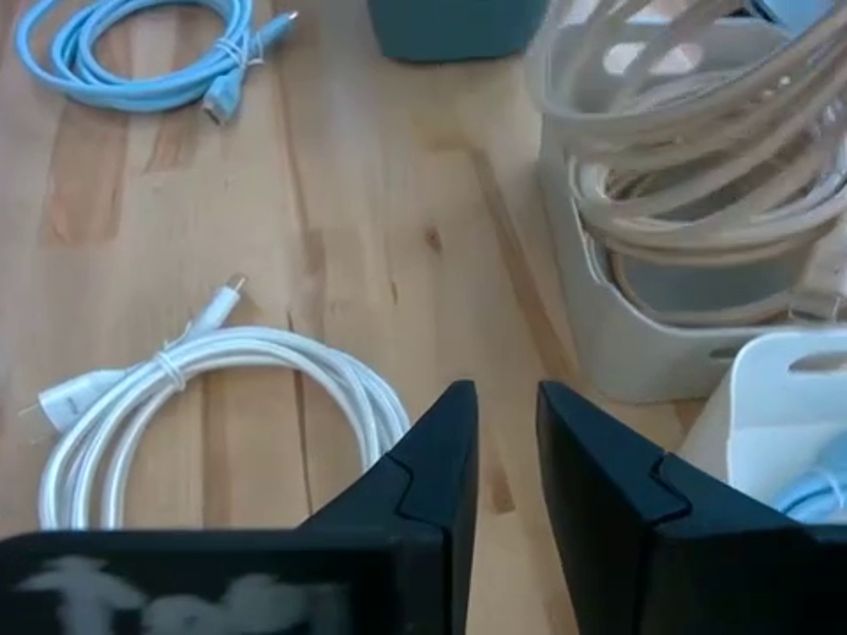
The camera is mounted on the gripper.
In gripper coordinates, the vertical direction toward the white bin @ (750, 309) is down.
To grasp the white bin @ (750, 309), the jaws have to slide right.
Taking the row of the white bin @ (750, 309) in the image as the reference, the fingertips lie below it.
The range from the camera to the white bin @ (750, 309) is 0.232 m.
